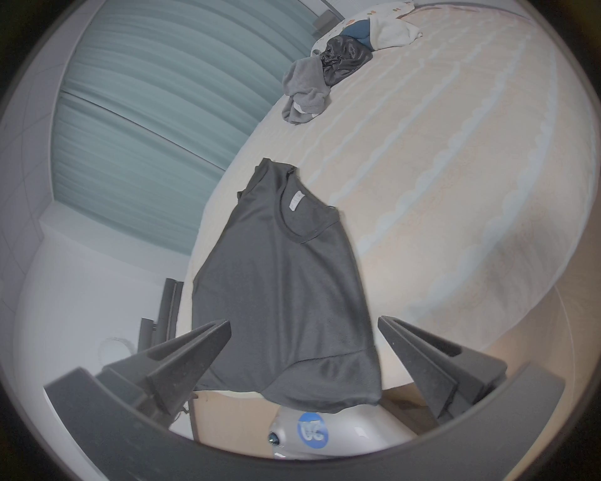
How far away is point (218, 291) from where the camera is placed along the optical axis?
38.2 centimetres

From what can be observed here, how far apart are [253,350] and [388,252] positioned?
238 millimetres

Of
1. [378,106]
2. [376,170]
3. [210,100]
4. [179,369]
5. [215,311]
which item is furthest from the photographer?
[210,100]

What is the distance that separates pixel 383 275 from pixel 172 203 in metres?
2.265

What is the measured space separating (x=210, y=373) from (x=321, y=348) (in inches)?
14.56

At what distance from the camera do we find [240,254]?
0.353 meters

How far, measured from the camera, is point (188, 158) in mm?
1325

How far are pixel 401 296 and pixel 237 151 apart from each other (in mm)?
1727

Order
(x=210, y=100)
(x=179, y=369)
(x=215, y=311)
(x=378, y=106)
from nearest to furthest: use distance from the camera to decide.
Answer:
(x=179, y=369)
(x=378, y=106)
(x=215, y=311)
(x=210, y=100)

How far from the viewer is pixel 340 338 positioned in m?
0.132

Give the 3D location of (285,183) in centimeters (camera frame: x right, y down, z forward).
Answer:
(-2.9, -11.1, 30.9)

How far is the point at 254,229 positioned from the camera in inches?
13.47

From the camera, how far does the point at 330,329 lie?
143 mm

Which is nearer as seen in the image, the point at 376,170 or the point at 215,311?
the point at 376,170

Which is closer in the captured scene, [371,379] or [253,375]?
[371,379]

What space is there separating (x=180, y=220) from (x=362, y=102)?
7.708 ft

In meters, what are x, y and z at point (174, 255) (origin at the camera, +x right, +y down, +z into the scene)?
(-1.981, 0.247, 2.162)

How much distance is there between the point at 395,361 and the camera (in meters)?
0.099

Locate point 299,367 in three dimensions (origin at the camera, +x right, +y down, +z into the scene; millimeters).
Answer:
(0, 137, 146)

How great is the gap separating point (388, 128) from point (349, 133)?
0.234 feet

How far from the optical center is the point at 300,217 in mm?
241

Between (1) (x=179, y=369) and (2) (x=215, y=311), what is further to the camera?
(2) (x=215, y=311)

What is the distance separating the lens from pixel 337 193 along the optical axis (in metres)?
0.206
